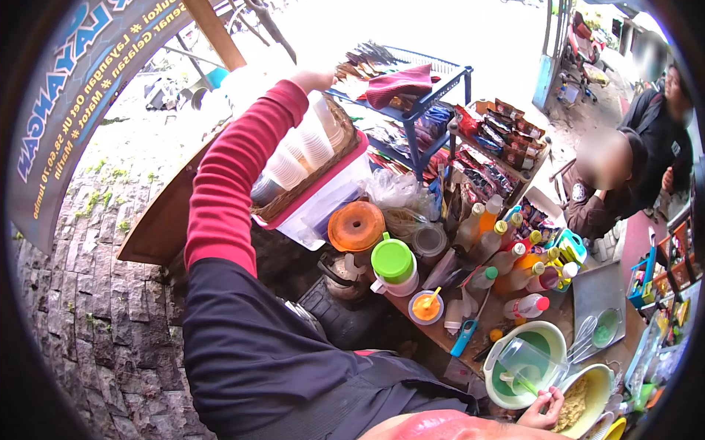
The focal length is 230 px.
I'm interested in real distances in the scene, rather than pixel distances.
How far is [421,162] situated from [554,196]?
0.697 meters

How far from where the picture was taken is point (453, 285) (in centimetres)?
59.7

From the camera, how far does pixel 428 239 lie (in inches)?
24.14

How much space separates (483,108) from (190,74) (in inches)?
87.28

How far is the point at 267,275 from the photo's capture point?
3.471 ft

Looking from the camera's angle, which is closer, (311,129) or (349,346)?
(311,129)

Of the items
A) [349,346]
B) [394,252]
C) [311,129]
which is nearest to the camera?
[394,252]

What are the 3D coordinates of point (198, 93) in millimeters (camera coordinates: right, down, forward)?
(-1235, -983, 1285)

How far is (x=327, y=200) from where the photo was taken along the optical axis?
2.022 feet

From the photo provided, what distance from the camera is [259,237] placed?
3.088 feet

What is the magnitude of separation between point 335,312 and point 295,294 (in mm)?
461

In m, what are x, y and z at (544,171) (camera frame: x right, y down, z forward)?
(0.856, -0.211, 0.732)

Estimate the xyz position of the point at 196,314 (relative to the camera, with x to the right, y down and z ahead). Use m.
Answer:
(-0.129, 0.079, 0.145)

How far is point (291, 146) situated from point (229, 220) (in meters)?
0.361

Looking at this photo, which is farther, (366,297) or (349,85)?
(366,297)

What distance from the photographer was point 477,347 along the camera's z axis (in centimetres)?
53.7

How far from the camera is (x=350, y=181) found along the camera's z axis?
0.630 m

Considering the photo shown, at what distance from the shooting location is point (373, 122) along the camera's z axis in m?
0.682

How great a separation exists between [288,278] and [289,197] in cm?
84.4

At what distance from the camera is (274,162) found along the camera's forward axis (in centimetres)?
46.0

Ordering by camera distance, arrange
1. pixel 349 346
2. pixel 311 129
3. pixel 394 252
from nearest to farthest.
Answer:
pixel 394 252 < pixel 311 129 < pixel 349 346

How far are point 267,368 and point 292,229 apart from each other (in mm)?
491
